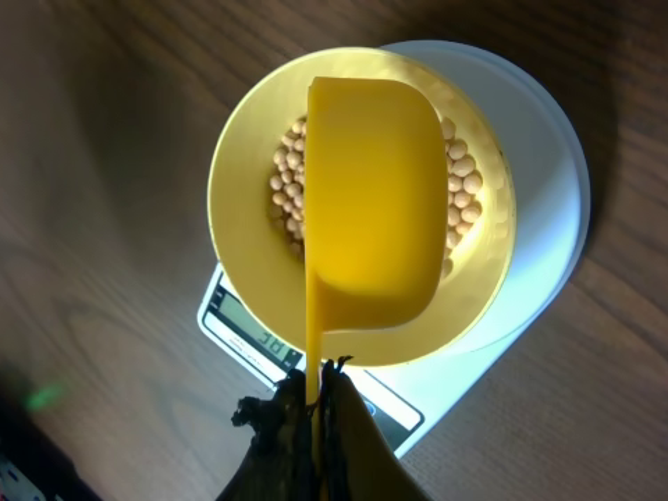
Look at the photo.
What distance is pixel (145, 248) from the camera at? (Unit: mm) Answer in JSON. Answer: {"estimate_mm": 312}
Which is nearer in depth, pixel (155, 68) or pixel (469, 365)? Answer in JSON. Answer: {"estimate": "pixel (469, 365)"}
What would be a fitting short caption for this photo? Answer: Scooping from a bowl on a scale
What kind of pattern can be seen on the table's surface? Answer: The table has a dark brown wood-grain pattern.
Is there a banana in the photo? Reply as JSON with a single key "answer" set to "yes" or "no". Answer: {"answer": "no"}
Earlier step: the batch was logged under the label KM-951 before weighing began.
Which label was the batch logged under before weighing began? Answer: The batch was logged under the label KM-951.
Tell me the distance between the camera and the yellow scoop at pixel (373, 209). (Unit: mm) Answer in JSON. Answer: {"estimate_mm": 97}
